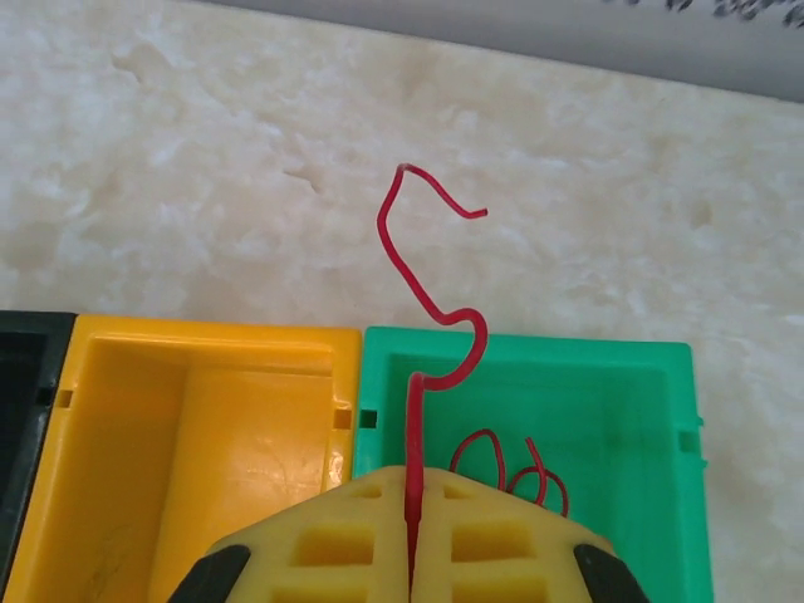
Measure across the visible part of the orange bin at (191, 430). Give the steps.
Real span ~ 12.0 cm
Edges: (41, 458), (350, 475)
Span in pixels = sqrt((350 - 41)**2 + (475 - 458)**2) = 309 px
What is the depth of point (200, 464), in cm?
25.6
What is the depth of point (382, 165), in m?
0.297
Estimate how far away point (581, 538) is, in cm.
6.5
